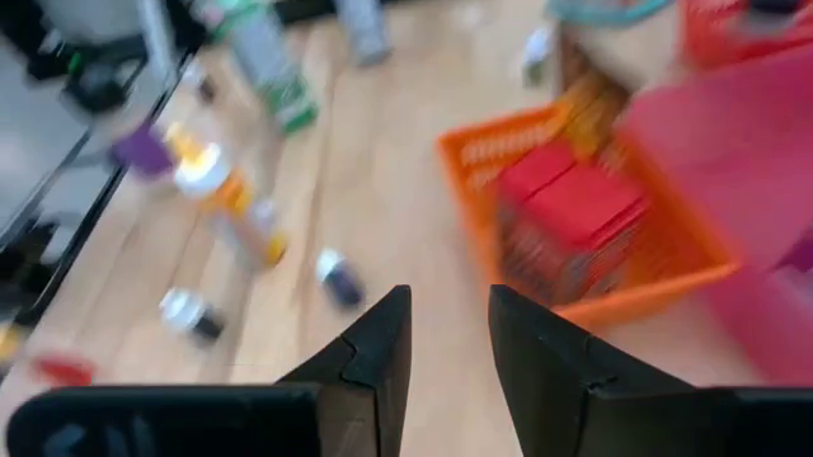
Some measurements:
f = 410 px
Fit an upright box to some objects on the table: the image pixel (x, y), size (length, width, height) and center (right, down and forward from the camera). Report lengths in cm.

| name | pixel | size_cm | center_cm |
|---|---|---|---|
| small dark bottle | [187, 312] | [6.7, 2.3, 4.0] | [-16.1, 5.3, 28.4] |

